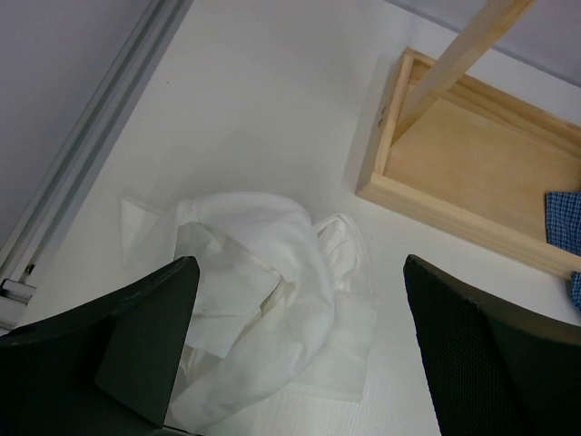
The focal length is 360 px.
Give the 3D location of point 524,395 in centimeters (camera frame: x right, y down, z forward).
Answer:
(4.5, 3.5, 6.8)

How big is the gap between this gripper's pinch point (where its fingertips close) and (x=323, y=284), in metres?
0.19

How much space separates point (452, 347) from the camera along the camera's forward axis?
0.10 meters

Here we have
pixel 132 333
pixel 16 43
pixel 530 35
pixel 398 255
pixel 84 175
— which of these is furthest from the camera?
pixel 530 35

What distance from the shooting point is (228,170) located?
0.46 m

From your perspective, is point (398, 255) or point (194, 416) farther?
point (398, 255)

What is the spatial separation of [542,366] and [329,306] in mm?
276

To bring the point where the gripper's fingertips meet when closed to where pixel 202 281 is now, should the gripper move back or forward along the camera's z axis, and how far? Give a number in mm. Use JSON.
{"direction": "forward", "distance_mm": 171}

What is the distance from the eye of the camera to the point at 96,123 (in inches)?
17.62

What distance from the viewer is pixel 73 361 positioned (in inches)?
2.76

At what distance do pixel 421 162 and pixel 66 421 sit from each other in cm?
52.6

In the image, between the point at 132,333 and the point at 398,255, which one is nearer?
the point at 132,333

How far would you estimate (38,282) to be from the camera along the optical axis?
1.244 feet

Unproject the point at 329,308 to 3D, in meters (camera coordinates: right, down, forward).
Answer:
(0.033, 0.084, 0.334)

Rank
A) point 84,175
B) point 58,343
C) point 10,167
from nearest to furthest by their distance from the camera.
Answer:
point 58,343, point 10,167, point 84,175

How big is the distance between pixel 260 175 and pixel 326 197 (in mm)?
93

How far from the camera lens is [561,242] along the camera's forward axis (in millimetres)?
534

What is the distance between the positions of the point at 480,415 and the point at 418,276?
0.175 ft

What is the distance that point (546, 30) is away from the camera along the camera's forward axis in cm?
61.7

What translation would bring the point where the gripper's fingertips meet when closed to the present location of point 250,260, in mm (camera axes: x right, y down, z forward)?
(-40, 17, 161)

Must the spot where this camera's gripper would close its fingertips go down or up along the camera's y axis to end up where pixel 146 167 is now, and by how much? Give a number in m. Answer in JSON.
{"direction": "up", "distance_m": 0.082}

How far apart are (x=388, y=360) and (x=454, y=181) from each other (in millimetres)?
278

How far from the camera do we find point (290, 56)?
1.754ft

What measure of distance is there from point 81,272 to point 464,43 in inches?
18.65

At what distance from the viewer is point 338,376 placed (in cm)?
41.4

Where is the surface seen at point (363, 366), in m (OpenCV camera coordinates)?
(0.082, 0.177, 0.423)
